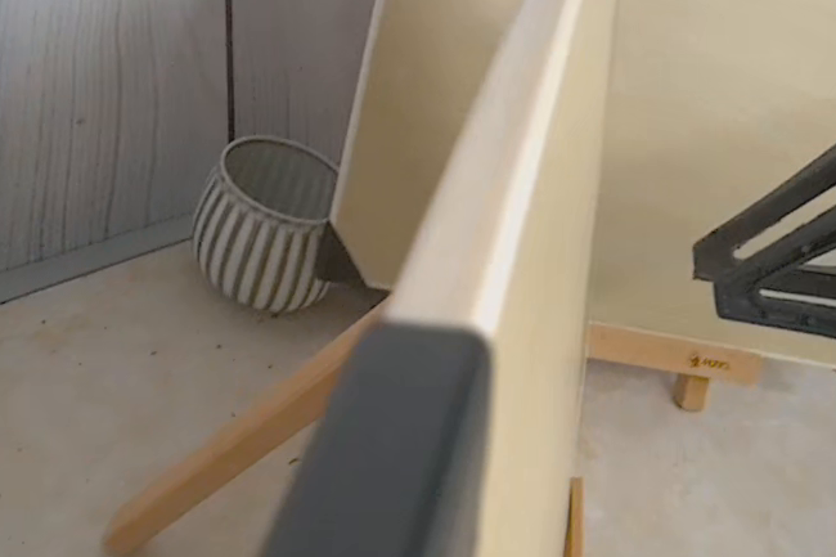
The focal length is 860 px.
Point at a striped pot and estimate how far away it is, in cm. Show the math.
Pixel: (257, 239)
Edges: (194, 220), (328, 229)
Span in pixels = sqrt((328 - 194)^2 + (229 - 220)^2) = 134 px
Real span: about 8.3 cm
Depth = focal length * real span / span in pixels = 860 * 8.3 / 134 = 53.3 cm
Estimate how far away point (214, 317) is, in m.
0.534
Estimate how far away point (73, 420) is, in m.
0.446
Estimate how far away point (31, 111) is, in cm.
47.3
